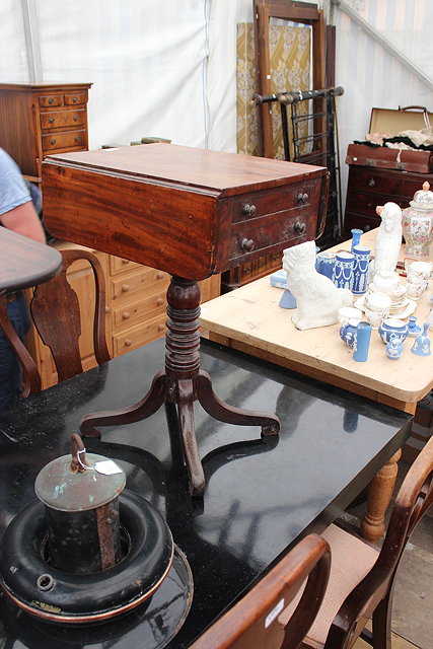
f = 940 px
Between the white ceramic dog figurine at [312, 289] and the wooden chair back at [67, 316], the distance is 0.73 m.
Measured in 3D, the distance from the table leg at [184, 384] to the wooden chair seat at [339, 582] is 0.62 m.
Relative to the wooden chair seat at [339, 582], the wooden chair back at [67, 316] is further back by 0.42 m.
The z-distance from the camera to the white ceramic dog figurine at [312, 289] is 2.81 m.
The spot at [225, 425] lies at roughly 2.47 m from the camera.
When the spot at [389, 378] and the spot at [257, 504] are compared by distance to the camera, the closer is the spot at [257, 504].
